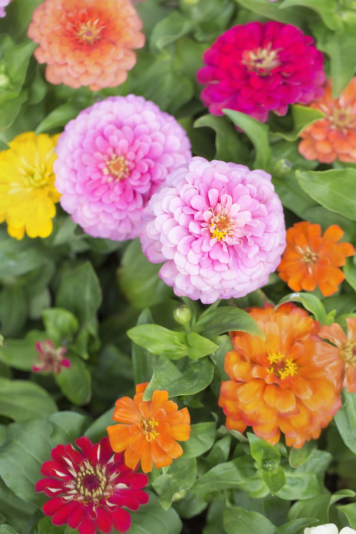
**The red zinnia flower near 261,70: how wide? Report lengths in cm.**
Roughly 8.4 cm.

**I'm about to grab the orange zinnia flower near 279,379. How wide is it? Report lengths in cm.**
About 8.0 cm, judging by the image.

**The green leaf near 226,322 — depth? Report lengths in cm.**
Looks like 42.6 cm.

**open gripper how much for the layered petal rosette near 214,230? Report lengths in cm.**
Approximately 8.0 cm.

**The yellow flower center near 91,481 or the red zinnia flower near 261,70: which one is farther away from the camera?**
That would be the red zinnia flower.

